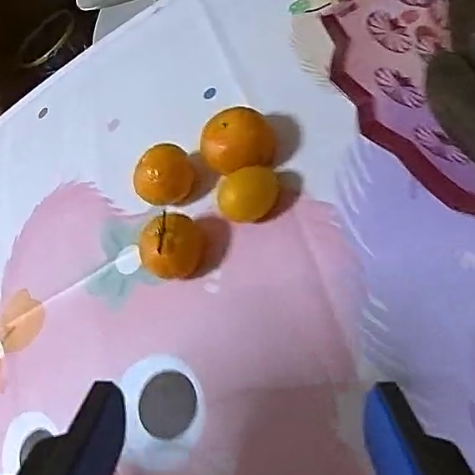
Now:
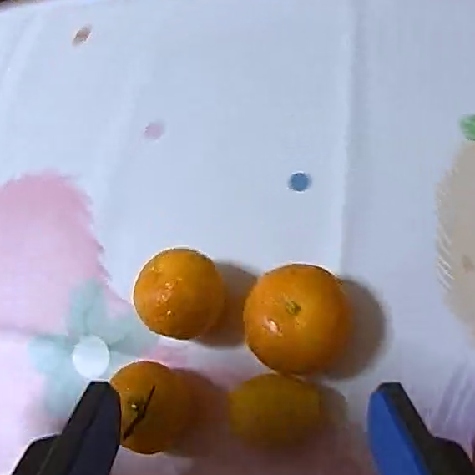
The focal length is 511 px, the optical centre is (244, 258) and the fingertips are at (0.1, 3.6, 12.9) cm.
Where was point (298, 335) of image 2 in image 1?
[233, 136]
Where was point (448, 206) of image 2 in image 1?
[302, 48]
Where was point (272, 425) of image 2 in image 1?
[253, 196]
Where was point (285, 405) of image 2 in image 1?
[255, 179]
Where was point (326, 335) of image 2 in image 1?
[252, 128]
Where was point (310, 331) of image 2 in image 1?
[240, 130]
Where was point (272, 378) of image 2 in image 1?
[238, 173]
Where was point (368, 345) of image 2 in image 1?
[291, 138]
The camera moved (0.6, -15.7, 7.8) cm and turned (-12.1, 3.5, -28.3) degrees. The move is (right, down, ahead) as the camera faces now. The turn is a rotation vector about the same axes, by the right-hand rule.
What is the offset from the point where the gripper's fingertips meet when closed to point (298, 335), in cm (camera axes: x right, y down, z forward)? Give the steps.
Same point in image 1: (233, 136)
Lens distortion: small
Corrected for the turn = (233, 136) rotated by (12.1, -3.5, 28.3) degrees = (292, 21)
Shift in y = 21 − 335 = -314 px
Pixels from centre = 21 − 258 = -237 px
Depth = (focal length × move down − pixels from centre × move ahead) ÷ shift = (511 × (-15.7) − (-237) × 7.8) ÷ (-314) = (-8022.7 − (-1848.6)) ÷ (-314) = -6174.1 ÷ (-314) = 19.7 cm
Right of the camera = (x − centre x) × depth ÷ focal length = (298 − 244) × 19.7 ÷ 511 = 2.1 cm
Down from the camera = (y − centre y) × depth ÷ focal length = (335 − 258) × 19.7 ÷ 511 = 3.0 cm
From the fingertips = (right, down, depth) − fingertips = (2.1, 3.0, 19.7) − (0.1, 3.6, 12.9) = (2.0, -0.6, 6.8) cm
Between the fingers? no
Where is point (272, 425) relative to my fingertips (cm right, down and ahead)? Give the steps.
Same point in image 1: (253, 196)
Lens distortion: small
Corrected for the turn = (253, 196) rotated by (12.1, -3.5, 28.3) degrees = (279, 91)
Shift in y = 91 − 425 = -334 px
Pixels from centre = 91 − 258 = -167 px
Depth = (focal length × move down − pixels from centre × move ahead) ÷ shift = (511 × (-15.7) − (-167) × 7.8) ÷ (-334) = (-8022.7 − (-1302.6)) ÷ (-334) = -6720.1 ÷ (-334) = 20.1 cm
Right of the camera ≈ 1.1 cm
Down from the camera ≈ 6.8 cm
From the fingertips = (right, down, depth) − fingertips = (1.1, 6.8, 20.1) − (0.1, 3.6, 12.9) = (1.0, 3.2, 7.2) cm
Between the fingers? no
